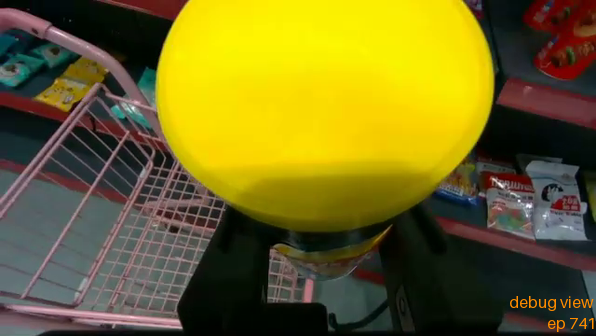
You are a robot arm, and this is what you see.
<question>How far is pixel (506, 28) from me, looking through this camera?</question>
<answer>534 millimetres</answer>
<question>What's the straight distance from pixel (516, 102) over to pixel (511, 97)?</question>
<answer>10 millimetres</answer>
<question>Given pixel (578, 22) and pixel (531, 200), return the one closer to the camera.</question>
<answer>Pixel (578, 22)</answer>
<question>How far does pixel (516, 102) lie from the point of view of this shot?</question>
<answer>462 millimetres</answer>
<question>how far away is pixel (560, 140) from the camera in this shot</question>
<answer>881 millimetres</answer>
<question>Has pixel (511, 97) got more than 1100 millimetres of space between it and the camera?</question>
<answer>No</answer>
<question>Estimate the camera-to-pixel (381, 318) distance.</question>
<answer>1159 millimetres</answer>
